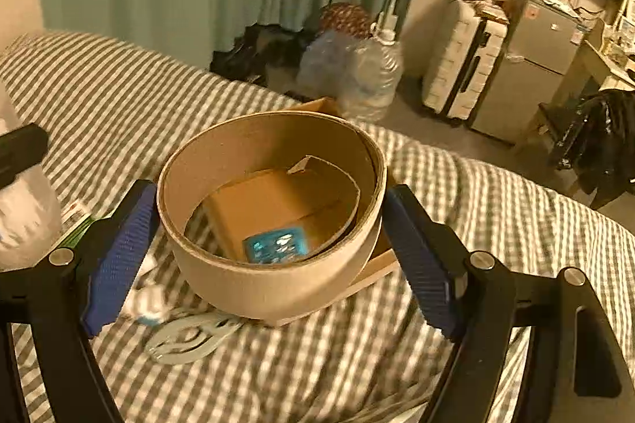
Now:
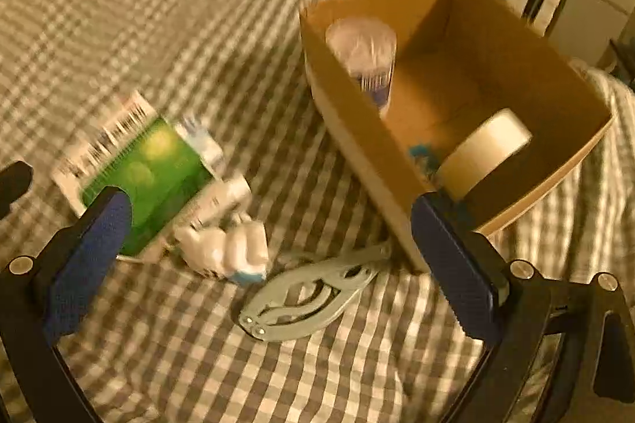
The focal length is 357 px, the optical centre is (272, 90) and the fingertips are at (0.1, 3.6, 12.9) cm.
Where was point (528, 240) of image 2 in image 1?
[364, 310]
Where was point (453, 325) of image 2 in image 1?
[293, 366]
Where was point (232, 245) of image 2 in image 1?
[139, 298]
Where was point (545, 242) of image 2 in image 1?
[383, 312]
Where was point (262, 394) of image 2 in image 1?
[156, 395]
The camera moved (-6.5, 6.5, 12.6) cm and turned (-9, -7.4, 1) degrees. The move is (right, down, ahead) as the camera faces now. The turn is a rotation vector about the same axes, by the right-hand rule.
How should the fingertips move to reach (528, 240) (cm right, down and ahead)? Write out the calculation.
In image 1: (364, 310)
Lens distortion: too large to triangulate
Depth ≈ 21.7 cm
Right of the camera ≈ 21.0 cm
Down from the camera ≈ 12.3 cm
From the fingertips = (right, down, depth) − fingertips = (21.0, 12.3, 21.7) − (0.1, 3.6, 12.9) = (20.9, 8.7, 8.8) cm
Would the fingertips close on that exact spot? no
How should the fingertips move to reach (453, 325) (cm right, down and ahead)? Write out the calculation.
In image 1: (293, 366)
Lens distortion: too large to triangulate
Depth ≈ 18.7 cm
Right of the camera ≈ 12.8 cm
Down from the camera ≈ 16.7 cm
From the fingertips = (right, down, depth) − fingertips = (12.8, 16.7, 18.7) − (0.1, 3.6, 12.9) = (12.7, 13.1, 5.8) cm
Would the fingertips close on that exact spot? no
